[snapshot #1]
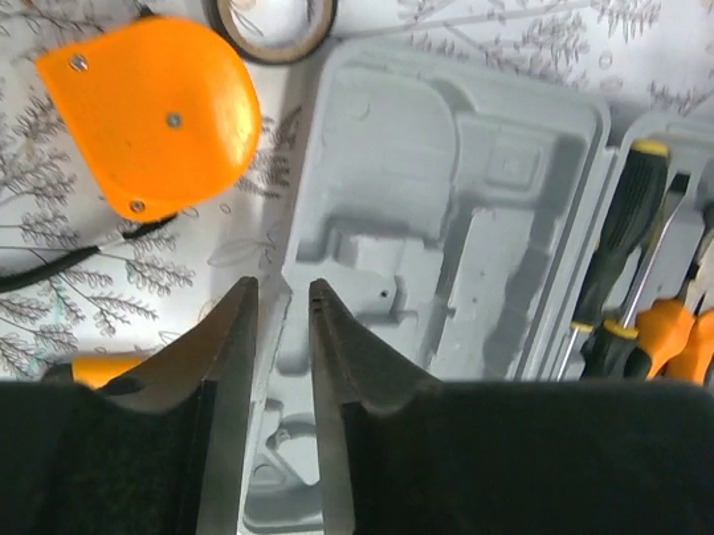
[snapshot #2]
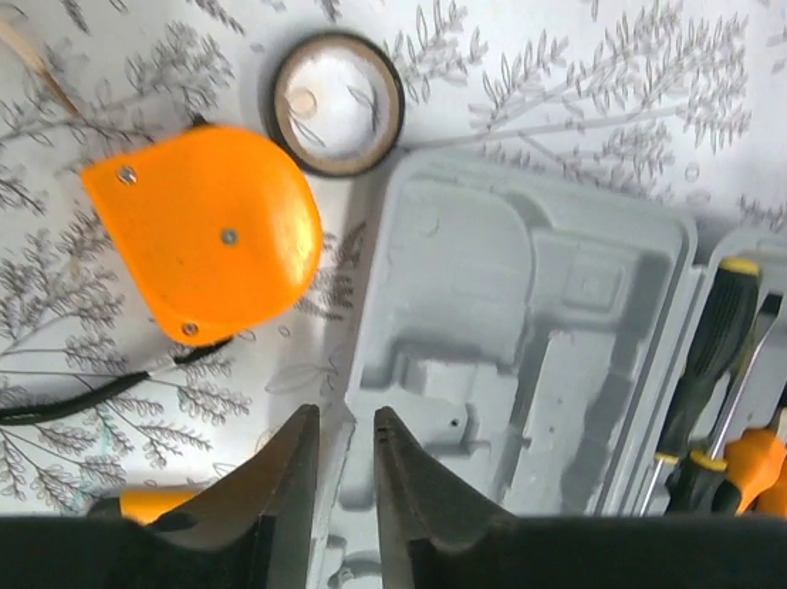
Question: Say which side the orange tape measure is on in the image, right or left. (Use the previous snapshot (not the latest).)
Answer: left

